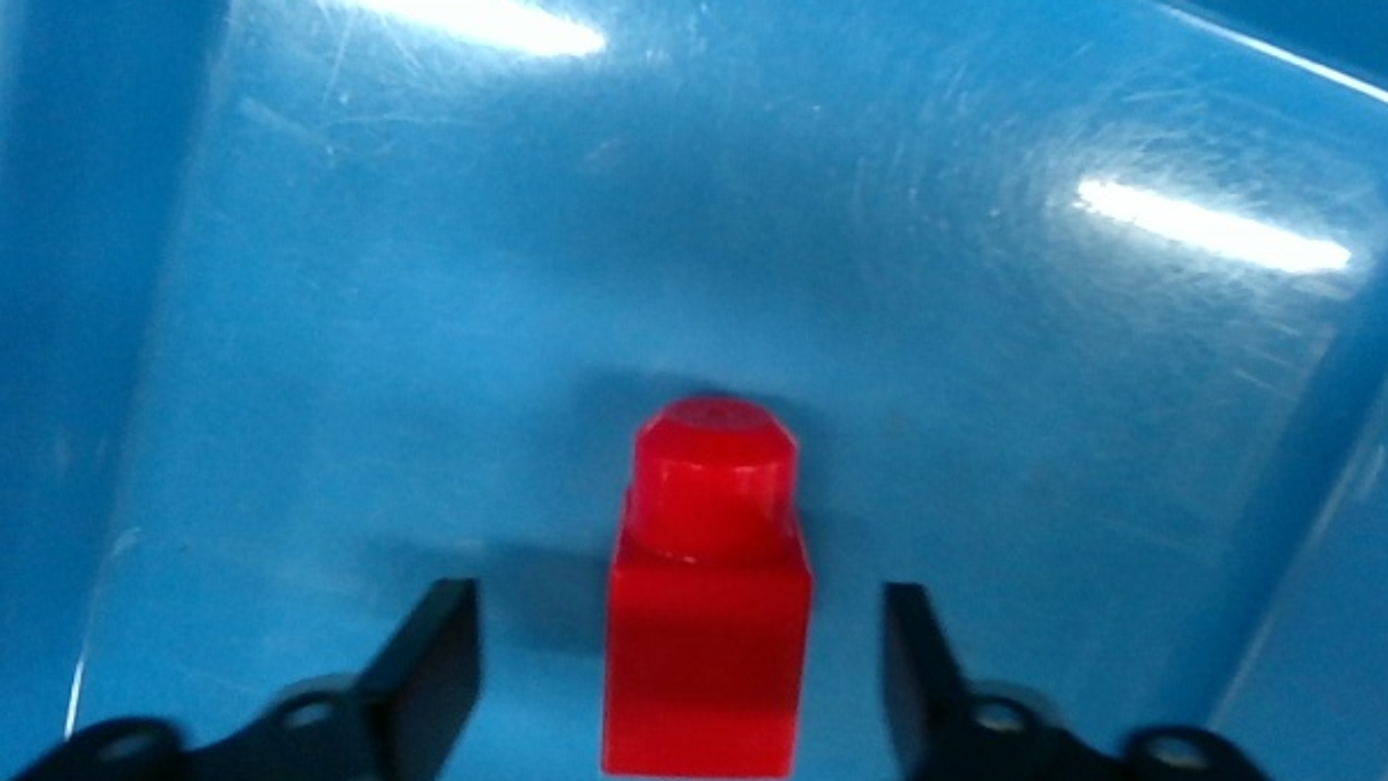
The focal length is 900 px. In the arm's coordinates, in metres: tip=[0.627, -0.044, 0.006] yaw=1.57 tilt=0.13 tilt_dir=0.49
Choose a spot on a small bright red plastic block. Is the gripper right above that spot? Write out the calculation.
Small bright red plastic block: pixel (710, 576)
Where the gripper would land: (678, 653)
Offset right in the image ≈ 0.006 m
Offset up in the image ≈ 0.028 m
Image right, in the arm's axes = (cos(yaw), sin(yaw)) = (cos(1.57), sin(1.57)) = (0.001, 1.000)
Image up, in the arm's axes = (-sin(yaw), cos(yaw)) = (-1.000, 0.001)
Move = offset right × image right + offset up × image up = 0.006 × (0.001, 1.000) + 0.028 × (-1.000, 0.001) = (-0.028, 0.006) m
Target = tip + move = (0.627, -0.044) + (-0.028, 0.006) = (0.599, -0.038) m
Distance to move = √((-0.028)² + 0.006²) = 0.029 m
Lined up (within 0.02 m)? 0.029 ≥ 0.02, so no
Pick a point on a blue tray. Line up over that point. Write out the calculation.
Blue tray: pixel (982, 109)
Where the gripper would land: (678, 653)
Offset right in the image ≈ 0.055 m
Offset up in the image ≈ 0.097 m
Image right, in the arm's axes = (cos(yaw), sin(yaw)) = (cos(1.57), sin(1.57)) = (0.001, 1.000)
Image up, in the arm's axes = (-sin(yaw), cos(yaw)) = (-1.000, 0.001)
Move = offset right × image right + offset up × image up = 0.055 × (0.001, 1.000) + 0.097 × (-1.000, 0.001) = (-0.097, 0.055) m
Target = tip + move = (0.627, -0.044) + (-0.097, 0.055) = (0.530, 0.011) m
Distance to move = √((-0.097)² + 0.055²) = 0.112 m
Lined up already (within 0.02 m)? 0.112 ≥ 0.02, so no
